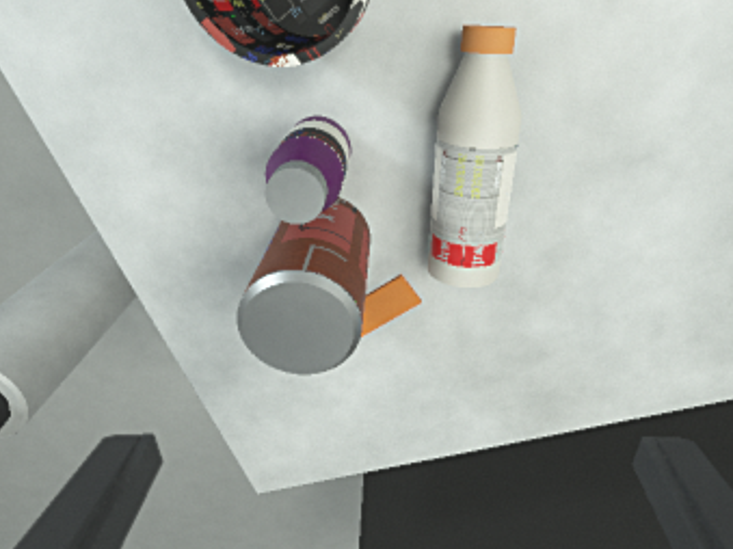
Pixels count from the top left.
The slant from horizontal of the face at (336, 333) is 0 deg.
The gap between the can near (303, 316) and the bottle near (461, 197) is 1.6 inches.
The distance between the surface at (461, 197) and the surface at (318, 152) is 3.6 inches.
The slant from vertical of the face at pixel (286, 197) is 90 deg.
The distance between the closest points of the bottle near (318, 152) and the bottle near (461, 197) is 2.2 inches.
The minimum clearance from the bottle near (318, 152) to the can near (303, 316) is 0.4 inches.
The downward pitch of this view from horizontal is 61 deg.
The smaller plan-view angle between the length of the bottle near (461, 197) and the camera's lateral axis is 90 deg.
